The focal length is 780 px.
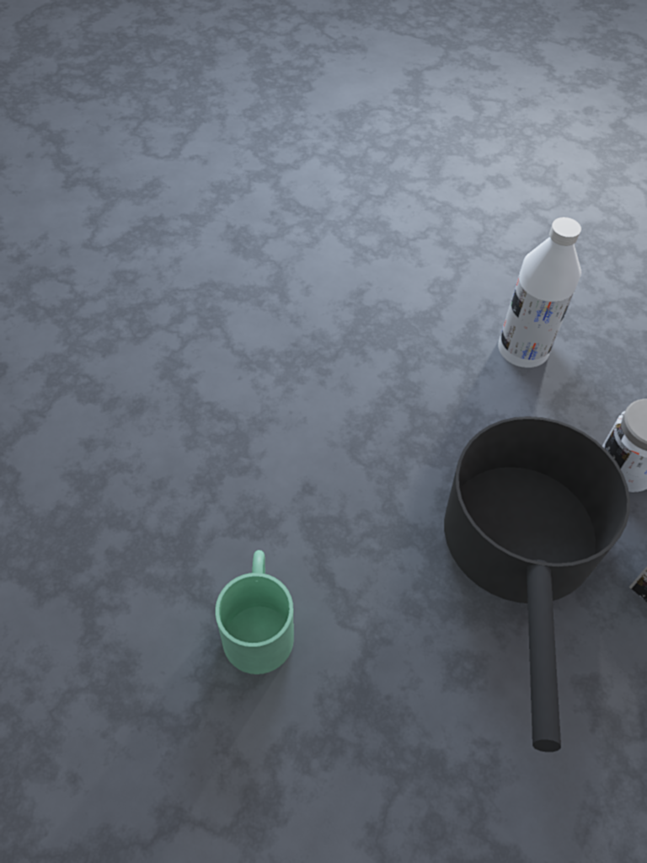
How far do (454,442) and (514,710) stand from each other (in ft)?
1.004

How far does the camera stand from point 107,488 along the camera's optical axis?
867mm

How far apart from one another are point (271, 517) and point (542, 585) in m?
0.295

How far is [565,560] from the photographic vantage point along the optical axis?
2.705 feet

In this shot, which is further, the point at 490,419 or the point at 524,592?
the point at 490,419

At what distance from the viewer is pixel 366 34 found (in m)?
1.410

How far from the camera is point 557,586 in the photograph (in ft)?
2.514

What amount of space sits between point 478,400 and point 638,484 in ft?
0.670

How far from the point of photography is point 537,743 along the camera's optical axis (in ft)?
2.008

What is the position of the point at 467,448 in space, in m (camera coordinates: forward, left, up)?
(0.793, -0.145, -0.017)

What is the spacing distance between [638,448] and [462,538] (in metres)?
0.212

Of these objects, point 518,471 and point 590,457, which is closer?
point 590,457

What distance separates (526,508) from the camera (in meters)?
0.859

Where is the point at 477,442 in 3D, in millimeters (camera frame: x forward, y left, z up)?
(814, -160, -12)

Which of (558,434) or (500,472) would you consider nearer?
(558,434)

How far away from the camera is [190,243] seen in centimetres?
109.2

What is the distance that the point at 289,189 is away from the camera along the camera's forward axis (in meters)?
1.163
